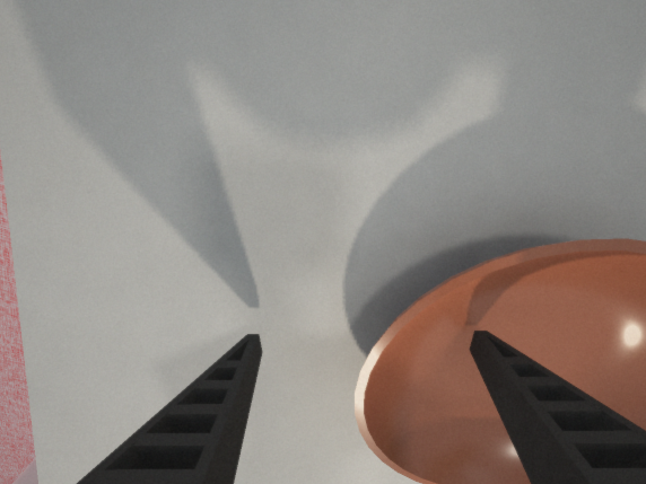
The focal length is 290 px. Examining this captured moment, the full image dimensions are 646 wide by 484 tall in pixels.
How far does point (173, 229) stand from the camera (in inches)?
3.71

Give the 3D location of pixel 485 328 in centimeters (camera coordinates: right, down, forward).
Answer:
(5.8, 3.1, 10.2)

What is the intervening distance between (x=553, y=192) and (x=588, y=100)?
0.024 meters

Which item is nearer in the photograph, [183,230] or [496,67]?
[496,67]

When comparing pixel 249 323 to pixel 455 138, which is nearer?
pixel 455 138

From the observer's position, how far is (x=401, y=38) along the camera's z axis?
0.071 metres

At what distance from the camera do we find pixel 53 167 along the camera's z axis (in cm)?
8.7

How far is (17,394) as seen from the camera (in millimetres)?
1295

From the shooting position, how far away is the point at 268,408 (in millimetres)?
130

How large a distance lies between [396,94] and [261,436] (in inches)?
6.11

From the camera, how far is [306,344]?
0.113 meters

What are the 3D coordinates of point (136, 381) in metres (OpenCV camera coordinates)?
(-0.082, 0.061, 0.125)

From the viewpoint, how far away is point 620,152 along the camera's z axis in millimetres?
80

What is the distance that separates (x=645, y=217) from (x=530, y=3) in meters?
0.071

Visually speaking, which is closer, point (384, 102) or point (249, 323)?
point (384, 102)

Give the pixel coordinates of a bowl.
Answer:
(550, 318)

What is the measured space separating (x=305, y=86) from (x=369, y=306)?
2.85 inches

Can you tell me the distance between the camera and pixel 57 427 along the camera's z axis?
0.462 feet
